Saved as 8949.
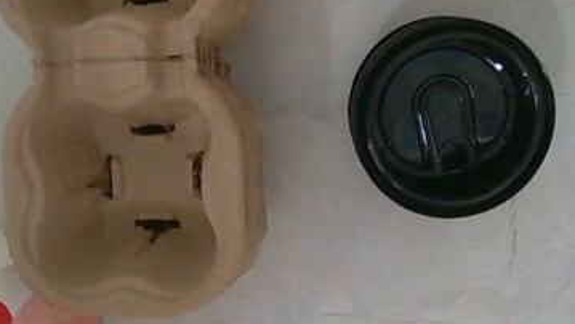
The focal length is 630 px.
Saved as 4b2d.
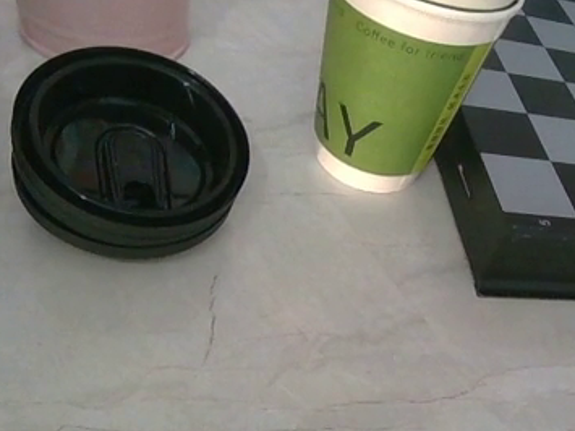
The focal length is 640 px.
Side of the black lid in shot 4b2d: left.
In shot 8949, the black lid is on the right.
